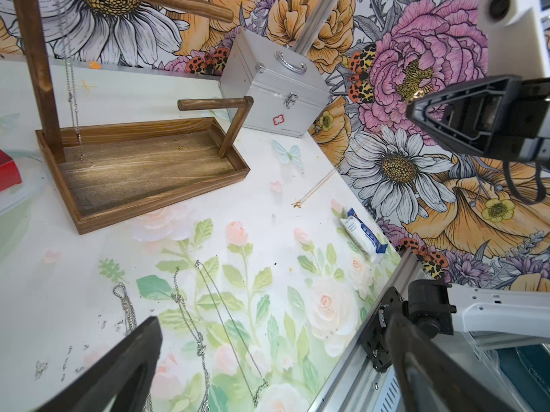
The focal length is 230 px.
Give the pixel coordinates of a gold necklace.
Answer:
[312,191]

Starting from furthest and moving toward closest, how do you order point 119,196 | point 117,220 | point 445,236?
1. point 445,236
2. point 119,196
3. point 117,220

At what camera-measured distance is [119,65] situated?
1.743 ft

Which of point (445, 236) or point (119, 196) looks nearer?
point (119, 196)

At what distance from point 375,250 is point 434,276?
28.7cm

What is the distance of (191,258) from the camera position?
0.380 metres

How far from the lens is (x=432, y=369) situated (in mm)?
71

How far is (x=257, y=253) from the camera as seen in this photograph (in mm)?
449

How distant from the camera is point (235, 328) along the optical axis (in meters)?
0.360

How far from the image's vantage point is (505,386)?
61.7 cm

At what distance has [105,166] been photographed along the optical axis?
1.250 feet

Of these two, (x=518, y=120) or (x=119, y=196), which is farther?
(x=119, y=196)

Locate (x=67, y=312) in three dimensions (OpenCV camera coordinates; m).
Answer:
(-0.243, 0.117, 0.277)

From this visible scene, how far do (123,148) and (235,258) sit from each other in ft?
0.892

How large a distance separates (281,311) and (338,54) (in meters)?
0.745

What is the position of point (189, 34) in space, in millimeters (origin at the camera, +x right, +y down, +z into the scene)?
(-214, -403, 570)

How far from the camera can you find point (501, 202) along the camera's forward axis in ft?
1.881

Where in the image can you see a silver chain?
(72, 93)

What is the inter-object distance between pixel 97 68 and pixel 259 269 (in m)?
0.527
